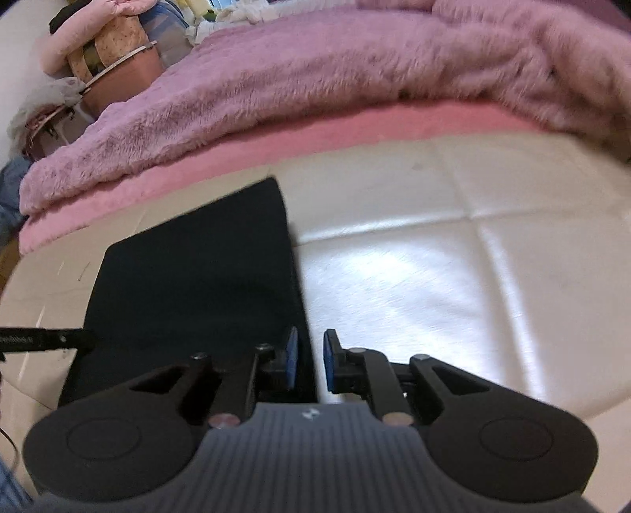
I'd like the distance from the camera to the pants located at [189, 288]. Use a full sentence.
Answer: The camera is separated from the pants located at [189, 288] by 20.7 cm.
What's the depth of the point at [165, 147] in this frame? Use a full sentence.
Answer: Relative to the camera, the point at [165, 147] sits at a depth of 41.0 cm.
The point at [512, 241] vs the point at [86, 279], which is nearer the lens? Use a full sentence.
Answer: In this photo, of the point at [512, 241] and the point at [86, 279], the one closer to the camera is the point at [512, 241].
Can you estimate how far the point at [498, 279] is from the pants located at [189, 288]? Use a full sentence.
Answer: The segment joining the pants located at [189, 288] and the point at [498, 279] has a length of 22.8 cm.
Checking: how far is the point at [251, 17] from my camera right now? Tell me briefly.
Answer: The depth of the point at [251, 17] is 141.3 cm.
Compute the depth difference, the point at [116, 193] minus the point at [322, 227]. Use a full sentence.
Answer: The depth offset of the point at [116, 193] relative to the point at [322, 227] is 17.9 cm.
